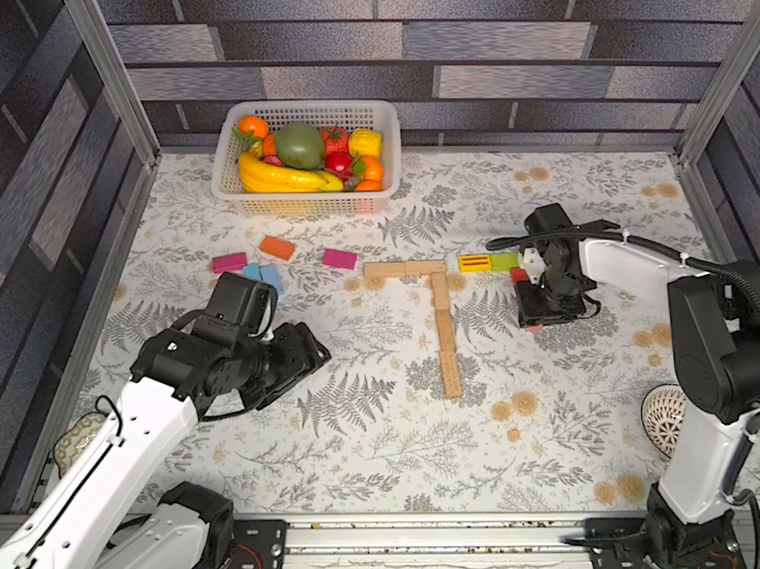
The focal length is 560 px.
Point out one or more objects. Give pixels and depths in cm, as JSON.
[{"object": "wood block near blue", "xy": [441, 296], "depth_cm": 100.2}, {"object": "magenta block", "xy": [329, 258], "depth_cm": 104.9}, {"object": "orange block", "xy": [279, 248], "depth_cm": 107.3}]
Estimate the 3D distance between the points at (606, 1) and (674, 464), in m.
0.765
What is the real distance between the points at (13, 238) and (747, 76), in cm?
130.0
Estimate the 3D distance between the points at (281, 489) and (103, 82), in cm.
81.4
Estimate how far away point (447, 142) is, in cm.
127.0
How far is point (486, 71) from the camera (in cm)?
113.2
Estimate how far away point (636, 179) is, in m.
1.187
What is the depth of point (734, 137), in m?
1.123
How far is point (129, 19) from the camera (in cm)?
102.6
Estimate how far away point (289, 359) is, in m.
0.692
